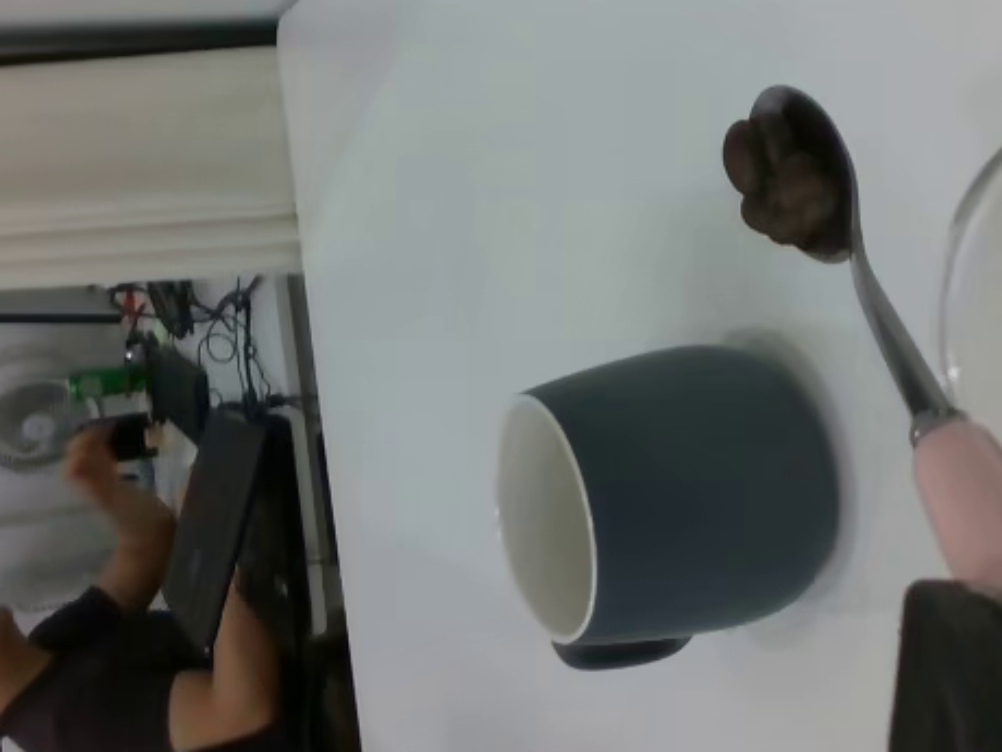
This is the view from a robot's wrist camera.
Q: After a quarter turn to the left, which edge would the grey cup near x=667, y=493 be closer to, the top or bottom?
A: top
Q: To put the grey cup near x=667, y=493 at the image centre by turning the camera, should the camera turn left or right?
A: right
